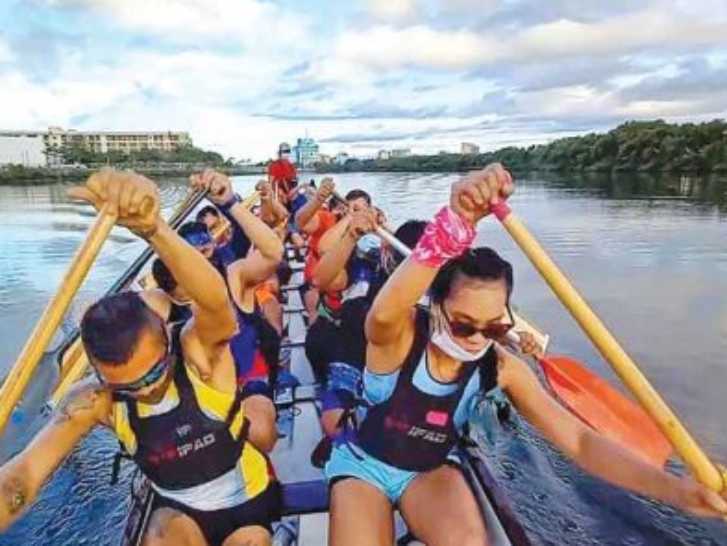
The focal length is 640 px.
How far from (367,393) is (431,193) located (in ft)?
142

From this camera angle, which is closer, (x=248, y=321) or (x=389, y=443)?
(x=389, y=443)

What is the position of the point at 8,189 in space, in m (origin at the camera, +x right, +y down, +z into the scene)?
(-30.67, -7.17, 52.55)

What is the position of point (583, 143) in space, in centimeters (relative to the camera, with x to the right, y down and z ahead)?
(2436, -1454, 7479)

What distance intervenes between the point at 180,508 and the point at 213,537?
0.61 feet

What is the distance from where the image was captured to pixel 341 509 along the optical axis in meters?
2.88

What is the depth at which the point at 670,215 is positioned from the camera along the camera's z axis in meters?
24.2

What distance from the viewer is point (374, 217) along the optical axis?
4794 mm

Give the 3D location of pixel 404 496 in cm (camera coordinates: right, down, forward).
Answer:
(18, 102, 298)

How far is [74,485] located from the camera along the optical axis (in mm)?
5155

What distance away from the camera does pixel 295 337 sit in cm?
678

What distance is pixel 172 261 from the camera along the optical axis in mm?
2313

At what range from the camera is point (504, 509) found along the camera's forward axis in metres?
3.05

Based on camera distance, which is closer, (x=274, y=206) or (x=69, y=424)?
(x=69, y=424)

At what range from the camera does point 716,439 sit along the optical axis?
20.3 feet

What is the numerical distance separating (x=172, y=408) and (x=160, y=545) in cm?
58

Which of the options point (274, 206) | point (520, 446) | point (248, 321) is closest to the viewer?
point (248, 321)

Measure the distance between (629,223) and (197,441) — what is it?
22.0 meters

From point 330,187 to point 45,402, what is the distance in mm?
4208

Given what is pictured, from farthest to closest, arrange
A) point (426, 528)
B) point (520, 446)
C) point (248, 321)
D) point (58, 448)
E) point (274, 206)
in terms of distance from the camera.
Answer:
point (274, 206), point (520, 446), point (248, 321), point (426, 528), point (58, 448)

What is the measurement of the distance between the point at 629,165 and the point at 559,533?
68.9 m

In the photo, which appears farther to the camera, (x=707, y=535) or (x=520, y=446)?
(x=520, y=446)

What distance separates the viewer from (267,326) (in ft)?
15.4
